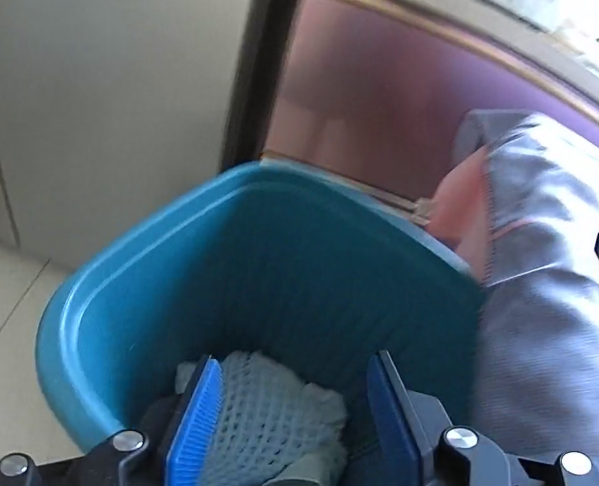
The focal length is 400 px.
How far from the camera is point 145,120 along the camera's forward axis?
57.1 centimetres

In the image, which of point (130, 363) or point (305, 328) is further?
point (305, 328)

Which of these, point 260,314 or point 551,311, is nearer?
point 551,311

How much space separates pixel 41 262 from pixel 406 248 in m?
0.99

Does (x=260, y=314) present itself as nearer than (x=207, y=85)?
Yes

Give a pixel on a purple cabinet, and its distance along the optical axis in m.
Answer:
(387, 88), 0.571 m

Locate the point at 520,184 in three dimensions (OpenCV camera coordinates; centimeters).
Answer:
(15.0, -4.1, 24.2)

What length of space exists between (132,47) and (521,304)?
0.56m

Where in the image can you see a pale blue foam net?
(270, 414)

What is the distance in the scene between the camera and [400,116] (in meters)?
0.60

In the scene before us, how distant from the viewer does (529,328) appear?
0.482 ft

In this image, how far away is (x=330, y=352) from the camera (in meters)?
0.29

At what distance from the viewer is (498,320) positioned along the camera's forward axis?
0.16 metres

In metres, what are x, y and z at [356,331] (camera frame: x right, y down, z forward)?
(0.040, 0.061, 0.272)

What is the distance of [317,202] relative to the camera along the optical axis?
24.7 cm

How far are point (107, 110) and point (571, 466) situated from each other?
67.6 cm

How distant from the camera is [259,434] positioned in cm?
25.3

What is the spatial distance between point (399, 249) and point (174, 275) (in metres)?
0.13

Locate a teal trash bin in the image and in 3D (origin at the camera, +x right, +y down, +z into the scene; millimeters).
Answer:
(172, 258), at (-71, 8, 216)

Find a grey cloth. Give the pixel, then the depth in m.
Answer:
[583,329], 0.135 m

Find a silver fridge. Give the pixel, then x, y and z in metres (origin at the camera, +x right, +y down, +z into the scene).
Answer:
(107, 36), at (-0.277, -0.304, 0.482)

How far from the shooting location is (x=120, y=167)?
0.64 metres
